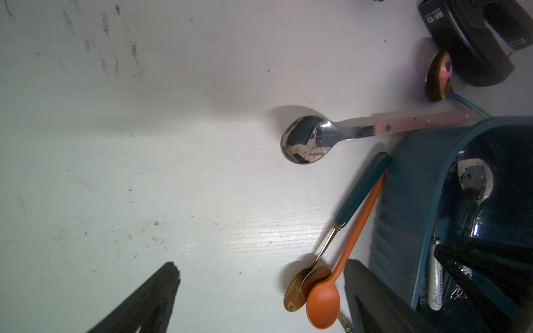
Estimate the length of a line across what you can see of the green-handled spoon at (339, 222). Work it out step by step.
Physical size ~ 18.8 cm
Edge pixels: (287, 310), (382, 151)
Apparent size = sqrt((382 - 287)**2 + (310 - 151)**2) = 185 px
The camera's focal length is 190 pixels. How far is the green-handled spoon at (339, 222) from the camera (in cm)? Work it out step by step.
Depth = focal length * physical size / apparent size = 190 * 18.8 / 185 = 19.3 cm
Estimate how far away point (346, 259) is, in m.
0.21
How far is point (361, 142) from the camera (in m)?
0.19
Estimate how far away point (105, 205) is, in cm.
16.9
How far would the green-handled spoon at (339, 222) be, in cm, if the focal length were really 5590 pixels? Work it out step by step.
Depth = focal length * physical size / apparent size = 5590 * 18.8 / 185 = 568.1 cm
